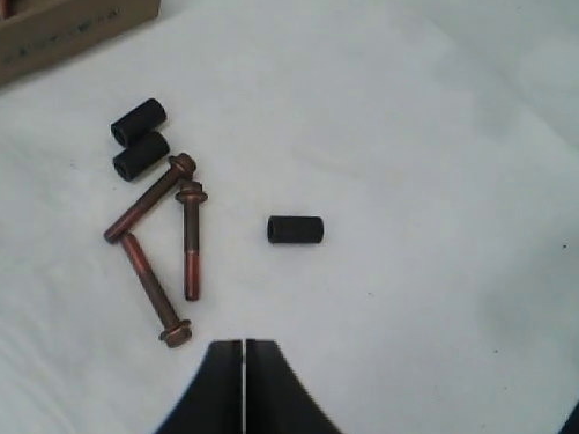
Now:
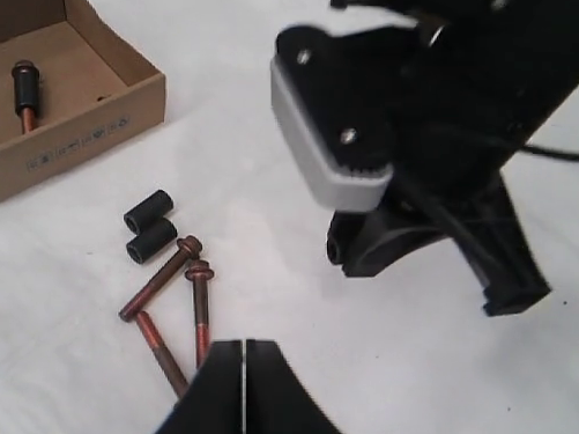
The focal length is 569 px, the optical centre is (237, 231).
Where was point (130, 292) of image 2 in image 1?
[115, 211]
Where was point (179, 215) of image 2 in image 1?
[172, 128]
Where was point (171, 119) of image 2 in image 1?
[166, 14]
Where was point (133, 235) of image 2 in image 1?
[121, 148]
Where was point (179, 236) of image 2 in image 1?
[171, 153]
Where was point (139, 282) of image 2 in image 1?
[126, 202]
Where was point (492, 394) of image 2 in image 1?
[487, 335]
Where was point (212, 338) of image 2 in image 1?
[203, 266]
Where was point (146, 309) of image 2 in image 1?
[132, 231]
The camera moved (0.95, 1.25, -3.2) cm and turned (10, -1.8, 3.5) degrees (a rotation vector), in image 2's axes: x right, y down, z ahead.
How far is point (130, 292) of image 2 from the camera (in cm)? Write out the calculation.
Match in image 1: (115, 211)
Lens distortion: small
Without the rotation = (115, 211) rotated by (-10, 1.8, -3.5) degrees = (135, 318)
Shift in y = 318 − 292 = 26 px
Pixels from centre = 318 − 231 = 87 px
Depth = (focal length × move down − pixels from centre × move ahead) / shift = (569 × 1.25 − 87 × (-3.2)) / 26 = (711.25 − (-278.4)) / 26 = 989.65 / 26 = 38.1 cm
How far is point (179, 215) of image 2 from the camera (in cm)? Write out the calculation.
Match in image 1: (172, 128)
Lens distortion: small
Without the rotation = (172, 128) rotated by (-10, 1.8, -3.5) degrees = (188, 232)
Shift in y = 232 − 215 = 17 px
Pixels from centre = 232 − 231 = 1 px
Depth = (focal length × move down − pixels from centre × move ahead) / shift = (569 × 1.25 − 1 × (-3.2)) / 17 = (711.25 − (-3.2)) / 17 = 714.45 / 17 = 42.0 cm
